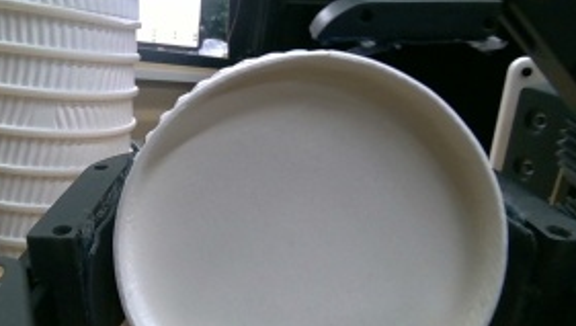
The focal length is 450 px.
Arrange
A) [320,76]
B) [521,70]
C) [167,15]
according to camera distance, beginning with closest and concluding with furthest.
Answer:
1. [320,76]
2. [521,70]
3. [167,15]

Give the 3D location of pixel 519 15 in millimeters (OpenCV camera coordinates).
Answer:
(54, -34, 111)

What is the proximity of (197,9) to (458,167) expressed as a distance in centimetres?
229.0

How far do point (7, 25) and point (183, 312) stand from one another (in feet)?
0.457

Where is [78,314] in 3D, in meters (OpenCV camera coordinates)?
(-0.035, 0.025, 0.069)

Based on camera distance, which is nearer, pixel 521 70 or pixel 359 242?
pixel 359 242

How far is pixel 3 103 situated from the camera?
0.162 m

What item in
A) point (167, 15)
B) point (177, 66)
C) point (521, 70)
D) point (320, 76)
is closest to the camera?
point (320, 76)

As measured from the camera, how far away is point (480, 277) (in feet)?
0.266

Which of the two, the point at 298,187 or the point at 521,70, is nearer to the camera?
the point at 298,187

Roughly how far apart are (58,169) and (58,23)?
0.057 m

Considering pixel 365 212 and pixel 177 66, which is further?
pixel 177 66

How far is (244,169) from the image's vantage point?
8.0 centimetres

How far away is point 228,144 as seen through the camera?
0.079 metres

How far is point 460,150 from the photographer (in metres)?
0.081

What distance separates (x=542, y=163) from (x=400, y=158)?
0.347 ft

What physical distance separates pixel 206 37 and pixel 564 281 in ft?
7.677

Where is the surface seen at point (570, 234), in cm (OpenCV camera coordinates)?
(4.6, 1.2, 7.7)

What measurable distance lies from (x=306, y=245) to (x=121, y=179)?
1.63 inches

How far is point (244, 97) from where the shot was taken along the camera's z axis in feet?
0.256

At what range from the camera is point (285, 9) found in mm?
1552

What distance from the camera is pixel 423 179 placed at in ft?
0.273

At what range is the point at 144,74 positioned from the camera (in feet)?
5.481
